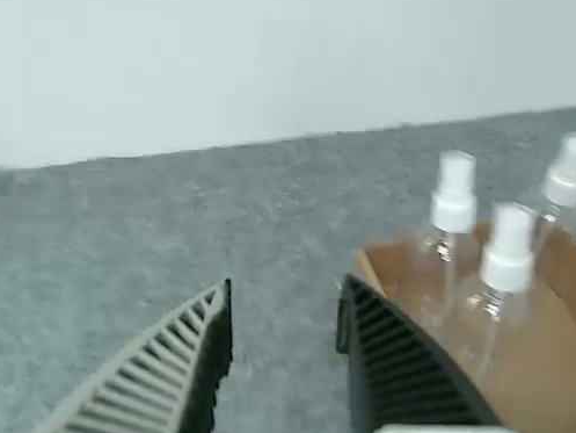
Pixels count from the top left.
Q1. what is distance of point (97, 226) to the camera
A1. 39.1 cm

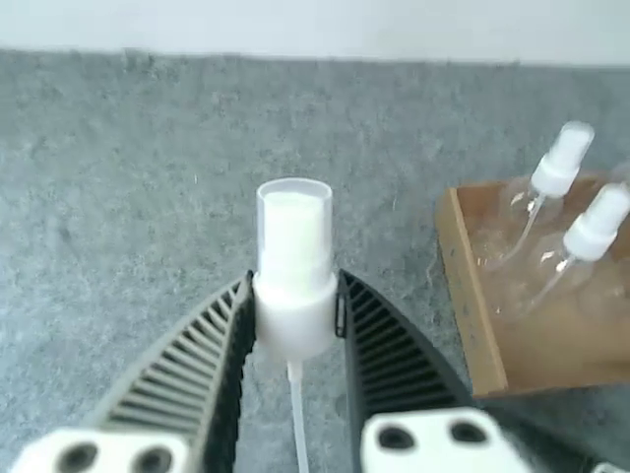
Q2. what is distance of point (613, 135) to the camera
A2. 46.6 cm

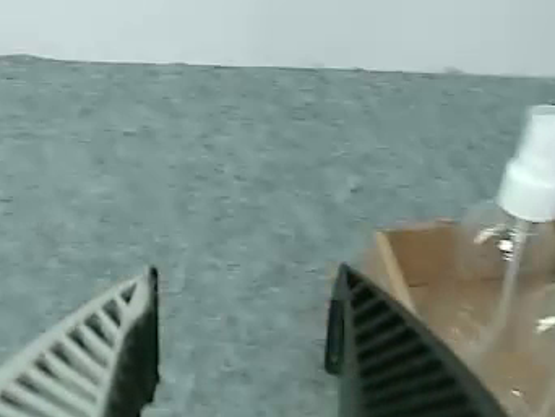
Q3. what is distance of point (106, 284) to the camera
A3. 33.7 cm

